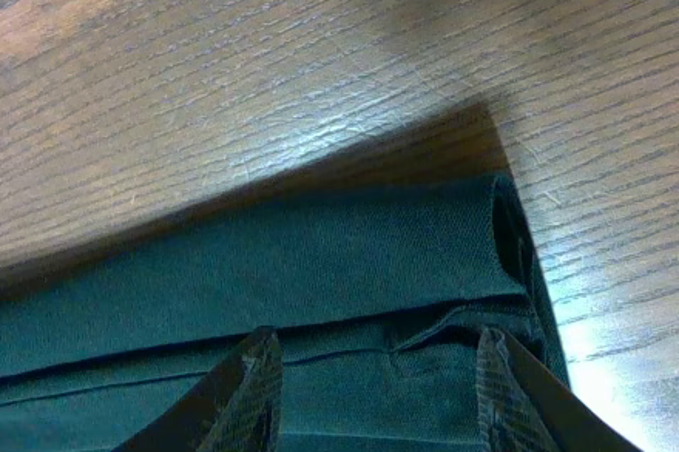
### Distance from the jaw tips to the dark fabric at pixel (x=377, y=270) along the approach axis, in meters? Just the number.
0.061

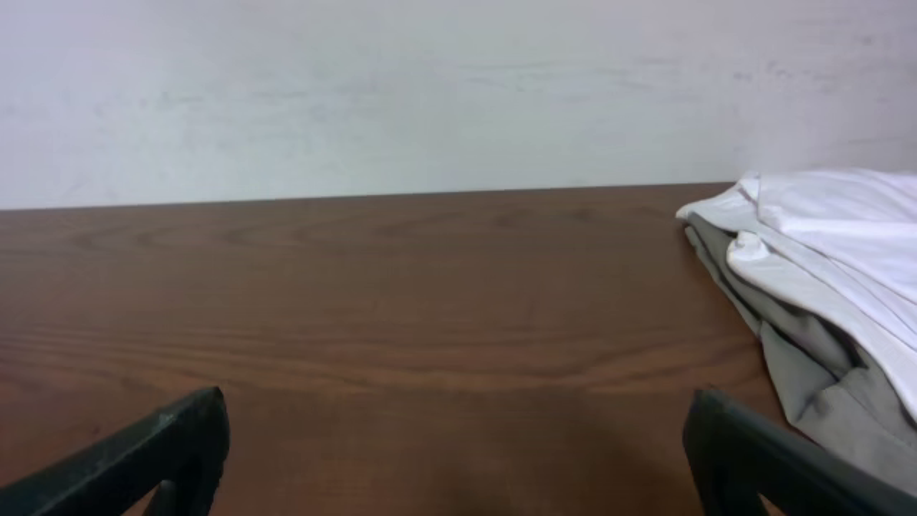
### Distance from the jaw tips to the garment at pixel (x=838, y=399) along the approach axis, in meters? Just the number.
0.131

